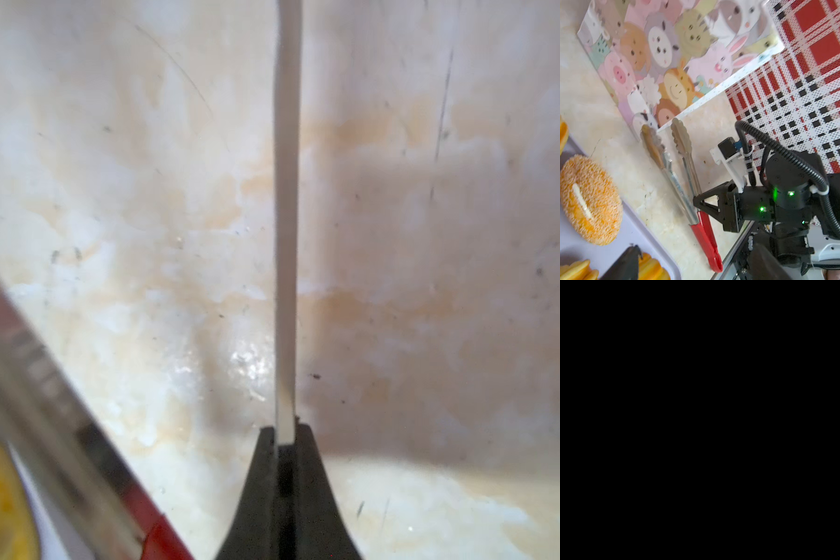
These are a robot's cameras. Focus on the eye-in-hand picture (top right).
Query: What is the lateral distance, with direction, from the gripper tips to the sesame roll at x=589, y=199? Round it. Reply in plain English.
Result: Roughly 0.12m left.
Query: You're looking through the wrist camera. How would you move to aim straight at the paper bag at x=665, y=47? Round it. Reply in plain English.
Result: Move 0.04m left and 0.10m up.
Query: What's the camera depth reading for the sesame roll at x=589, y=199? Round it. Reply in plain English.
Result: It's 0.21m away.
